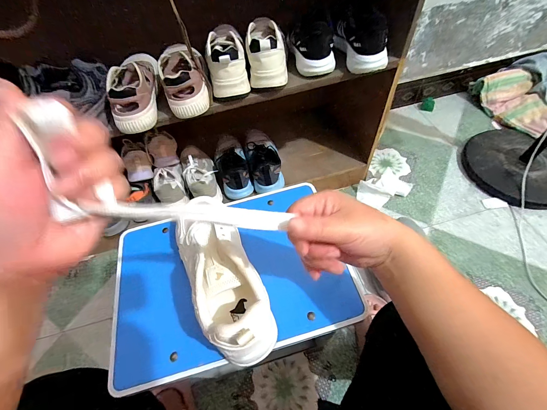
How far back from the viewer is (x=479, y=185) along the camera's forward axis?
0.954 metres

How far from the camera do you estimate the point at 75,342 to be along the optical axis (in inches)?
30.45

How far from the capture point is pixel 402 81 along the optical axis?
3.757ft

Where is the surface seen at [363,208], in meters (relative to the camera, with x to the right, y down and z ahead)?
(0.080, 0.003, 0.231)

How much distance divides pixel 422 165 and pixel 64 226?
116.6cm

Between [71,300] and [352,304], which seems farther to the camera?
[71,300]

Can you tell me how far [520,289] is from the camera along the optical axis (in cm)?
74.0

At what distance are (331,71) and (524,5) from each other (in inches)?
41.27

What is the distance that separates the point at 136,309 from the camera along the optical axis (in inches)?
14.41

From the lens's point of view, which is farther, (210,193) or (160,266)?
(210,193)

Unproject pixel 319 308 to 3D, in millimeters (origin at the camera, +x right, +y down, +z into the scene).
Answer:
(62, 140, 349)

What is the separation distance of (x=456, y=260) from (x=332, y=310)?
70.9cm

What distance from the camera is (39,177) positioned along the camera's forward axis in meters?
0.149

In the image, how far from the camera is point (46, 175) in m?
0.150

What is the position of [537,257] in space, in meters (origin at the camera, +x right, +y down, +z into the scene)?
(0.800, 0.160, 0.786)

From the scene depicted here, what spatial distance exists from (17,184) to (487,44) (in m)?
1.598

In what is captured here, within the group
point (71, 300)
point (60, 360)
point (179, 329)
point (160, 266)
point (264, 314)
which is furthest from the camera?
point (71, 300)

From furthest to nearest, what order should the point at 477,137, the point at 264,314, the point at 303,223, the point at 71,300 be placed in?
the point at 477,137 > the point at 71,300 > the point at 264,314 > the point at 303,223

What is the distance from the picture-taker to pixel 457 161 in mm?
1034

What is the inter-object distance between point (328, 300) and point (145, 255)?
0.290m

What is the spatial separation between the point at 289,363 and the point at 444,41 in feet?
4.300

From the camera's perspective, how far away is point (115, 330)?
353 mm
